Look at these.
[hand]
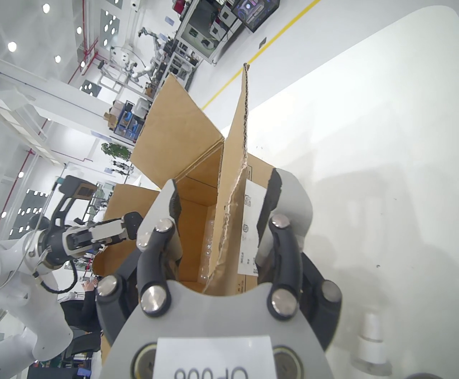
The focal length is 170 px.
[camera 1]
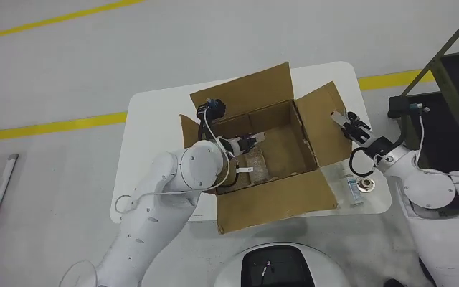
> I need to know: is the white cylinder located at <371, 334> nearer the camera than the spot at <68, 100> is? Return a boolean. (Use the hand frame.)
true
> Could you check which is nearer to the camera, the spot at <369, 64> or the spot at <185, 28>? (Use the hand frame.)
the spot at <369, 64>
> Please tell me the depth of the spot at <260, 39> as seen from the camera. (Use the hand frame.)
~207.9 centimeters
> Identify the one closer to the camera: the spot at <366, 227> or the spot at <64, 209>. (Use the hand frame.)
the spot at <366, 227>
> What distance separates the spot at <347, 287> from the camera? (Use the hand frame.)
~20.5 centimeters
